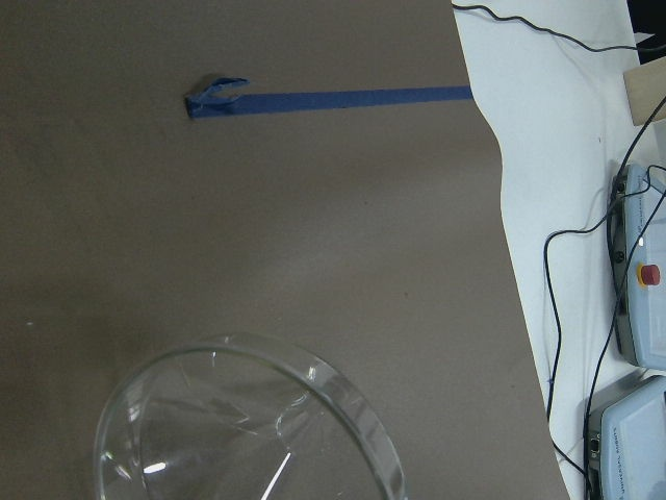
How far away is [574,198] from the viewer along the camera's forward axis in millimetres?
641

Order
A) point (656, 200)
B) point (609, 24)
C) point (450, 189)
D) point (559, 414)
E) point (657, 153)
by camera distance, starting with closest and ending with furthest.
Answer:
1. point (450, 189)
2. point (559, 414)
3. point (656, 200)
4. point (609, 24)
5. point (657, 153)

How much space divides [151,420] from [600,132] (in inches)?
28.80

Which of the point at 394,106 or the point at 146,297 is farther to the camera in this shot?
the point at 394,106

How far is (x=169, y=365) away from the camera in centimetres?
20.7

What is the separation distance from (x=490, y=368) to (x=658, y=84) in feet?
2.173

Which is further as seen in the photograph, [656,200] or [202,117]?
[656,200]

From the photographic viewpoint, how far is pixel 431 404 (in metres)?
0.298

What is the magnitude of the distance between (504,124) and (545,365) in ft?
0.932

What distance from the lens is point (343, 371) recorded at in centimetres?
26.0

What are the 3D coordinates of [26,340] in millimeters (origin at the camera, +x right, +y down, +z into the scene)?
(-112, 32, 176)

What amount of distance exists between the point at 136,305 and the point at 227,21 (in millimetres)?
145

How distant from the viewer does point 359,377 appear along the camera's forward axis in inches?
10.49

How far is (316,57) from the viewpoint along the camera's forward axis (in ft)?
0.890

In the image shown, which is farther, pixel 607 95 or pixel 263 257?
pixel 607 95

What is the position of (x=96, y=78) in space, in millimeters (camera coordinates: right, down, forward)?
(-98, -72, 200)

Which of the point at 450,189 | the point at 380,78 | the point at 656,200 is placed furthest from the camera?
the point at 656,200

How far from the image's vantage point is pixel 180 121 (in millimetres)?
220

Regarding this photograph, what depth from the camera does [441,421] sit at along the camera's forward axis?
302 millimetres

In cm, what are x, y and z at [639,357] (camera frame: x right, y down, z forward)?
(41.2, 14.2, 64.8)

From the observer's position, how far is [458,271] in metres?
0.325

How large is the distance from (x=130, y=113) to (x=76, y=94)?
0.021 m

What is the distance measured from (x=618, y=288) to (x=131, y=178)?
66.9 centimetres
